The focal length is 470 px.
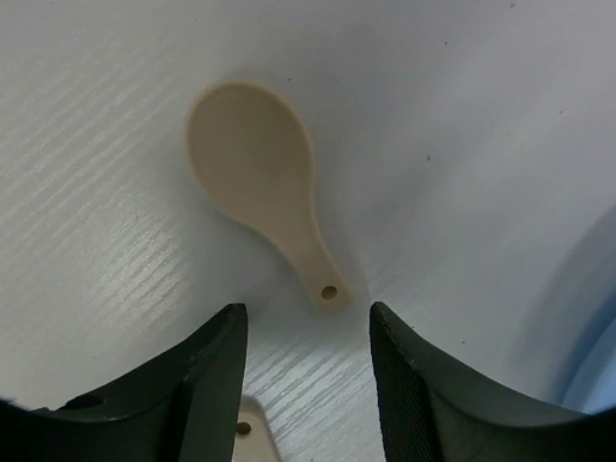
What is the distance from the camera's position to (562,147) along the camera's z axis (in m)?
0.153

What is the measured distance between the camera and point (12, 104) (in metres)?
0.131

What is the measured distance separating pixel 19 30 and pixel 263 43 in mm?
67

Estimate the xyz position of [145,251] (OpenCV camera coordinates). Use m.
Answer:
(-0.050, 0.007, 0.143)

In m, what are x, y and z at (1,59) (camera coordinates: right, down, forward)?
(-0.084, -0.047, 0.129)

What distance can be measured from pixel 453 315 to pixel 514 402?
8.8 cm

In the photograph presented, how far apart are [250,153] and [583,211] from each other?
112 millimetres

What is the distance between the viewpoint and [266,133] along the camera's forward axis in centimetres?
13.4

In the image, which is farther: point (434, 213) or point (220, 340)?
point (434, 213)

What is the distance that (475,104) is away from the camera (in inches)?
5.77

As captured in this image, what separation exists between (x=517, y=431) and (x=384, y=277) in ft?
0.364

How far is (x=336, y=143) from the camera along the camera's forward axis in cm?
14.4

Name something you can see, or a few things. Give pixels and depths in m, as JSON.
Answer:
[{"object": "beige spoon", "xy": [260, 182], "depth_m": 0.134}]

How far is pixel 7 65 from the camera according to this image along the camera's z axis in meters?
0.129

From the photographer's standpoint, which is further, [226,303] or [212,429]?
[226,303]

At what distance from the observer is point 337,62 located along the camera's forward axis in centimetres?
13.9

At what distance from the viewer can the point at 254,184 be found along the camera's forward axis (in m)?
0.134

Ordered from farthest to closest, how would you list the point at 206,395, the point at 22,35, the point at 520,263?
1. the point at 520,263
2. the point at 22,35
3. the point at 206,395
